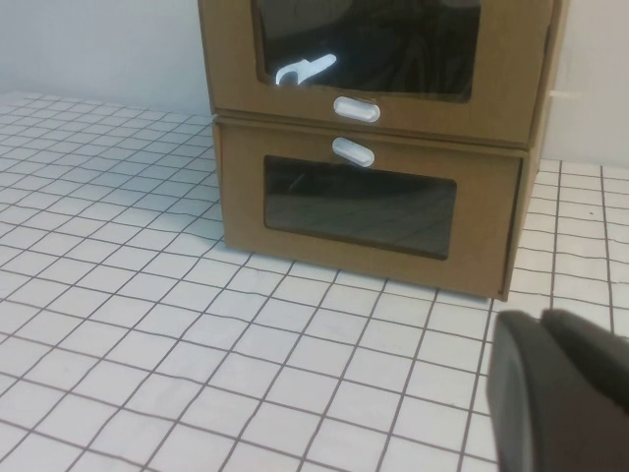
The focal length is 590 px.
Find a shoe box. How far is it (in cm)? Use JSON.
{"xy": [512, 60], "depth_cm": 41.8}
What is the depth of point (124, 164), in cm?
83.6
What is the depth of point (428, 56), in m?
0.450
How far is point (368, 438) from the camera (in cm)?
40.5
